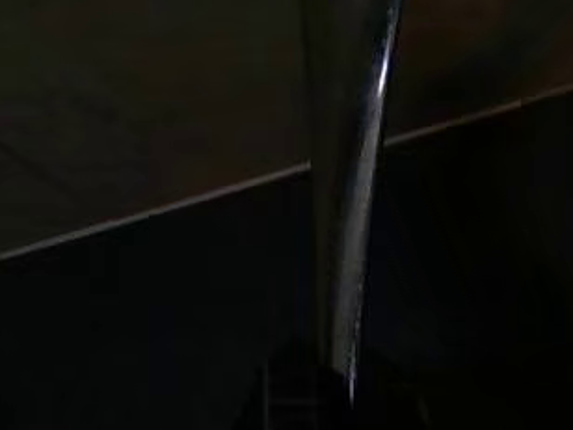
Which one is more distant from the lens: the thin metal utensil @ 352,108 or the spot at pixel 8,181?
the spot at pixel 8,181

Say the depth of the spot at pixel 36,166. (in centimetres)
46.2 centimetres

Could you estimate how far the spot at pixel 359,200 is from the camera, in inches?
3.3 inches

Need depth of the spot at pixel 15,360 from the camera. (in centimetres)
65.1 centimetres

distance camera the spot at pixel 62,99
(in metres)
0.379 metres

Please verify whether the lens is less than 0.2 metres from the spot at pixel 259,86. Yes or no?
no

